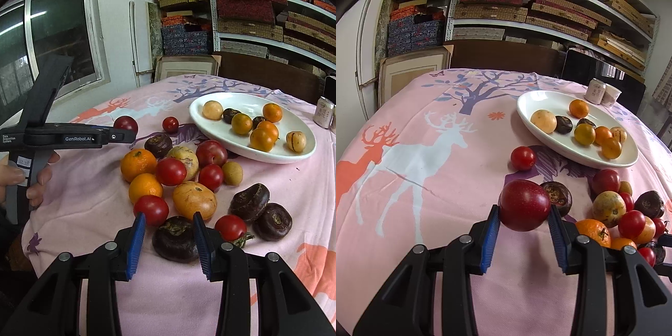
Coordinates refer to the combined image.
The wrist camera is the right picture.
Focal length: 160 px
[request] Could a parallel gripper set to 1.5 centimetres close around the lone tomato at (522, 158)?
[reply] No.
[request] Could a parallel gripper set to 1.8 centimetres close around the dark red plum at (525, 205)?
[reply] No.
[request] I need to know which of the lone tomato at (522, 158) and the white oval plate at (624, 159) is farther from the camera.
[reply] white oval plate
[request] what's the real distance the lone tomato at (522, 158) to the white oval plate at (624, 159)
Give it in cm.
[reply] 19.5
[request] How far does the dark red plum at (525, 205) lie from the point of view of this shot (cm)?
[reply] 10.0
